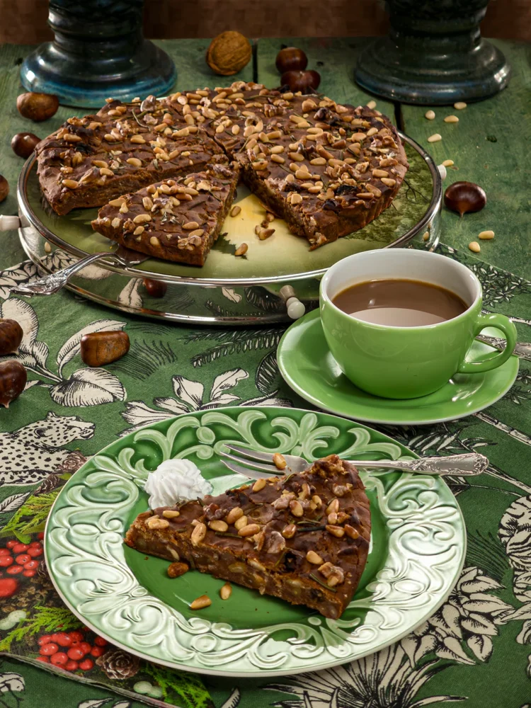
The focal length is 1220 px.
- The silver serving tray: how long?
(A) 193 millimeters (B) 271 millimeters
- (B) 271 millimeters
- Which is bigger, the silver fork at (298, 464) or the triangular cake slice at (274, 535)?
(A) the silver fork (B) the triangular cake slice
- (A) the silver fork
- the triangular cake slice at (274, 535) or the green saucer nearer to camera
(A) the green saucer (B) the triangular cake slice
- (B) the triangular cake slice
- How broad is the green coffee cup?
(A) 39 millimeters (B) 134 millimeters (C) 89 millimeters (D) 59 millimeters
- (C) 89 millimeters
